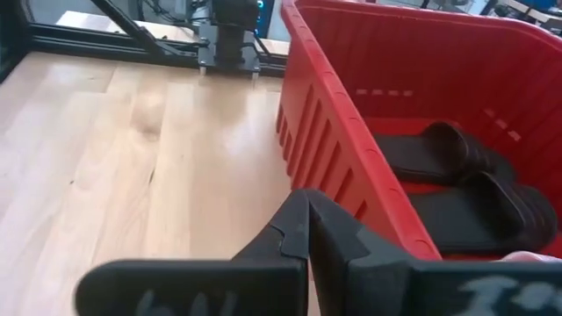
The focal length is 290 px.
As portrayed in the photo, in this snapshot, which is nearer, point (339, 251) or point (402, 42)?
point (339, 251)

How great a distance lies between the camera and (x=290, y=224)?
75 mm

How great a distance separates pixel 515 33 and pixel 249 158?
1.628 ft

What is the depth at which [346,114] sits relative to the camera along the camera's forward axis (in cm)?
20.8

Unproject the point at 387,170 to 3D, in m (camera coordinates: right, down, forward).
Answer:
(0.064, 0.008, 0.172)

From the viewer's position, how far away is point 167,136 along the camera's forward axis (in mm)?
432

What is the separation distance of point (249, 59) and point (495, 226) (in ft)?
1.687

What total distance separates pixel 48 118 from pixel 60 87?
0.262 feet

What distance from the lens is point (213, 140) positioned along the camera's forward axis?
448 millimetres

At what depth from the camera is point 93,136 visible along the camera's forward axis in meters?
0.400

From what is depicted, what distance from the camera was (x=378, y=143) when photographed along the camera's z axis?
0.467 meters

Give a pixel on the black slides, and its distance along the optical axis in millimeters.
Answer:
[464,190], 412 millimeters

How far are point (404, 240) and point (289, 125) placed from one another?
287 millimetres

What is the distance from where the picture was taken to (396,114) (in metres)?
0.569

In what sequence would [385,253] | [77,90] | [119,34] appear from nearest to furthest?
[385,253] → [77,90] → [119,34]

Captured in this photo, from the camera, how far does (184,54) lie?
1.851 feet

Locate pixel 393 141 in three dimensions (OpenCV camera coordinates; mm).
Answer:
(187, -27, 474)

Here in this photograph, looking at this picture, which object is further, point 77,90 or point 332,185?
point 77,90
